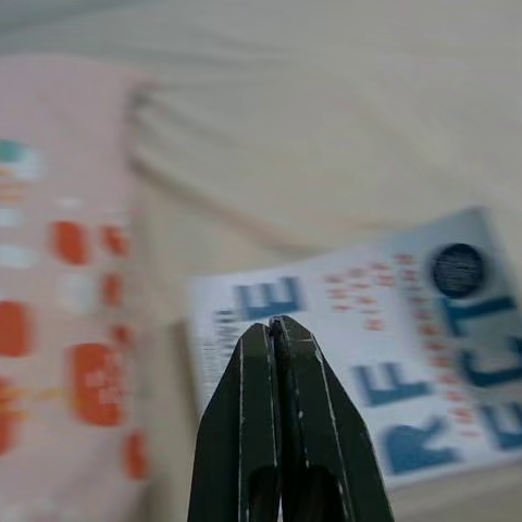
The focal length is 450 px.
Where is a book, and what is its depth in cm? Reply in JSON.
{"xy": [418, 323], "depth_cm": 27.8}
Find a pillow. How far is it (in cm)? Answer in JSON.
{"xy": [16, 424], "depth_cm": 19.7}
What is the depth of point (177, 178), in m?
0.434
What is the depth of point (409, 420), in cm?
25.6
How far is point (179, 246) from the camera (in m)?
0.380
